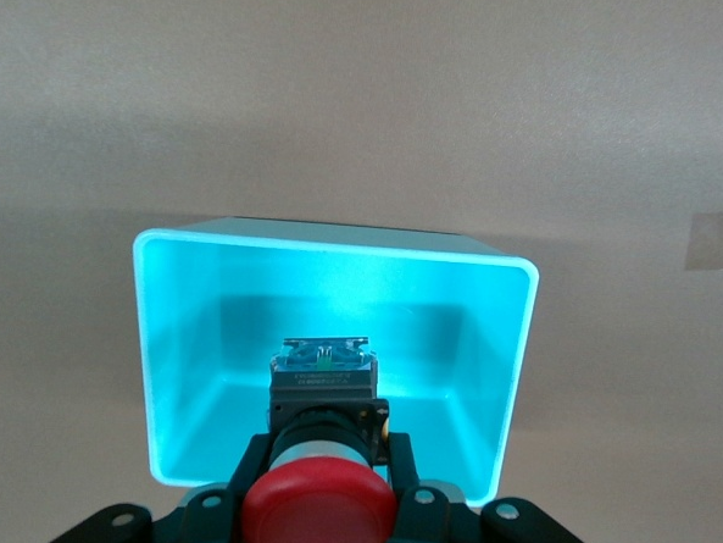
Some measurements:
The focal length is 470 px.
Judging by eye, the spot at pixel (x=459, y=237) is 229 millimeters from the camera.
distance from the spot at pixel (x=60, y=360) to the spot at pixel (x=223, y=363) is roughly 94 millimeters
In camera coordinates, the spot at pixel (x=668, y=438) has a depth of 272 millimeters.
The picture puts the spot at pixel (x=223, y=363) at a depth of 262 millimeters.
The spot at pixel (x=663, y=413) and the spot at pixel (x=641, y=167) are 142 millimeters apart.
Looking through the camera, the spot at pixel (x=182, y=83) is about 221 millimeters away.
